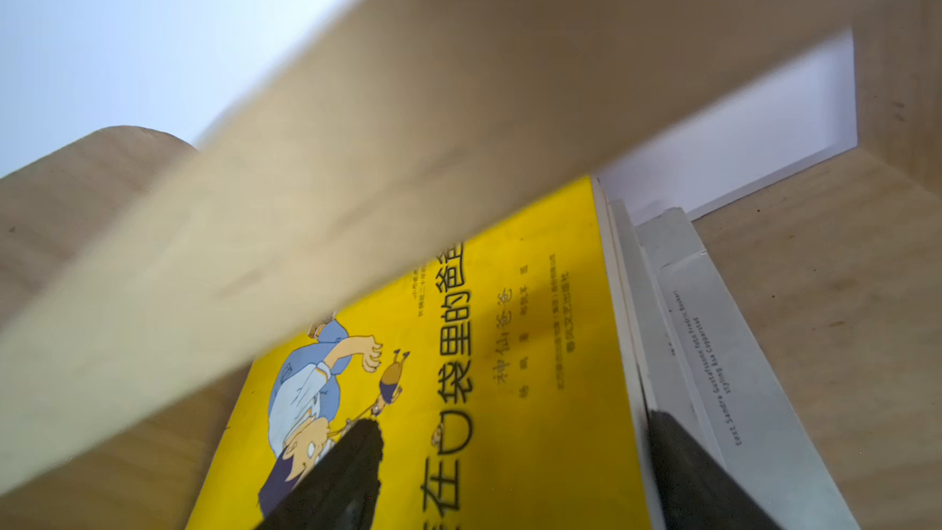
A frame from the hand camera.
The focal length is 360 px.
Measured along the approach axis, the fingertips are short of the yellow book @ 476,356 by three centimetres.
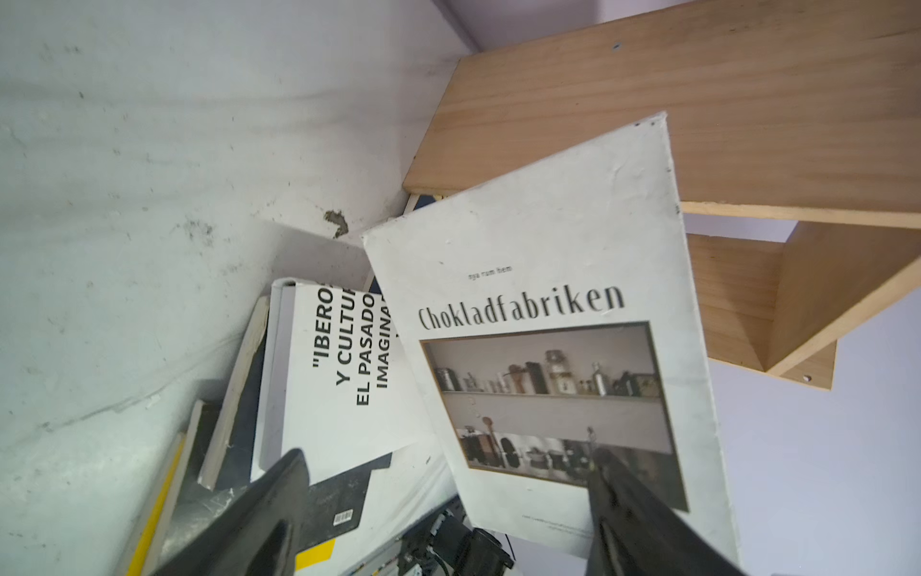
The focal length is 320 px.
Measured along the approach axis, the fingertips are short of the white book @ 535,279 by nine centimetres.
